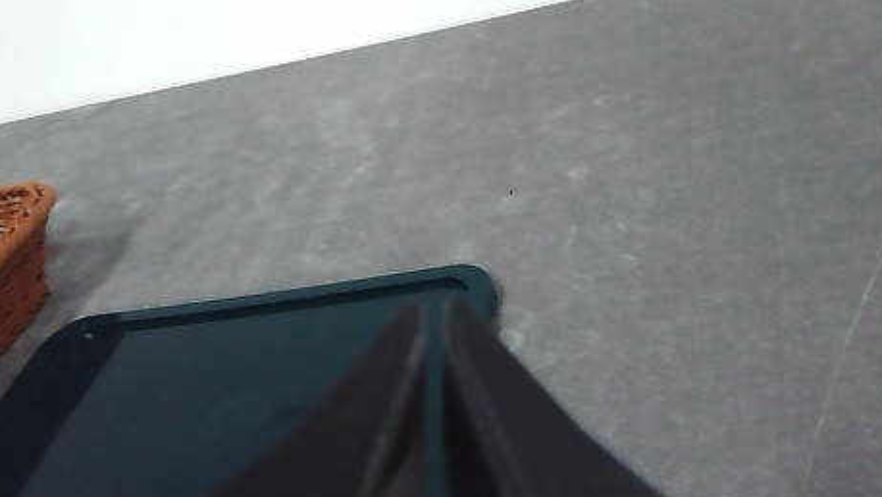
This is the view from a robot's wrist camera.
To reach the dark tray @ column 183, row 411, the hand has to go left.
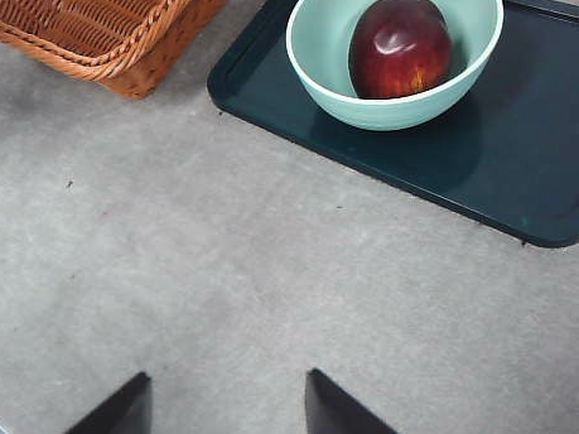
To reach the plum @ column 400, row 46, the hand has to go right.
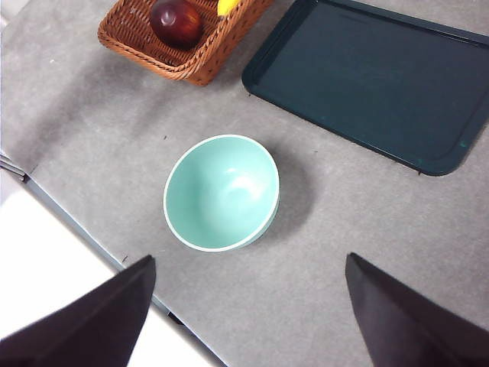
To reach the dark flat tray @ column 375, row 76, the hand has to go right.
